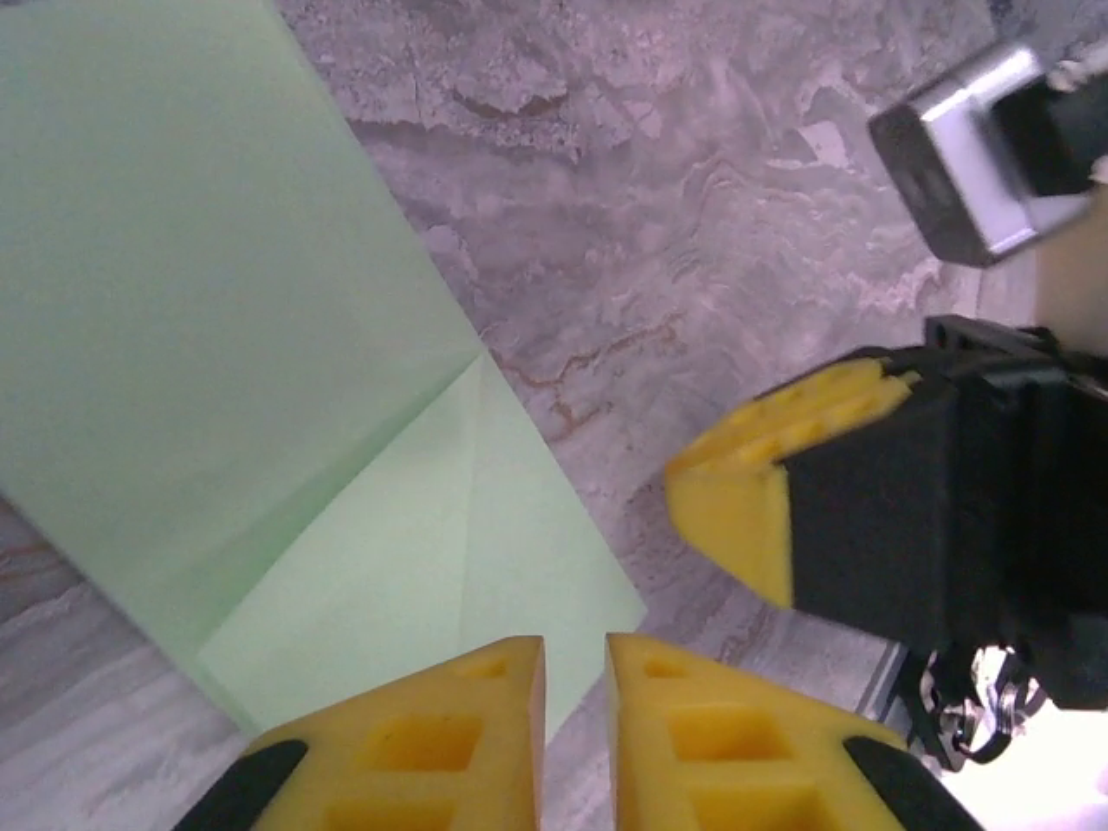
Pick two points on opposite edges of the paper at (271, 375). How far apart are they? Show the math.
Real size ≈ 9.7 cm
Edges: (35, 522), (437, 273)
Size in pixels = sqrt((437 - 35)^2 + (522 - 273)^2) = 473 px
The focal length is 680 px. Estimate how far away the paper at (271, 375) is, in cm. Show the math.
Depth = focal length * real size / size in pixels = 680 * 9.7 / 473 = 13.9 cm
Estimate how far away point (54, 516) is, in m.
0.121
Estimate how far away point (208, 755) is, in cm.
13.6
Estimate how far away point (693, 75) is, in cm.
23.5
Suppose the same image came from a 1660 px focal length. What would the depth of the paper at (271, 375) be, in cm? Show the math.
Depth = focal length * real size / size in pixels = 1660 * 9.7 / 473 = 34.0 cm
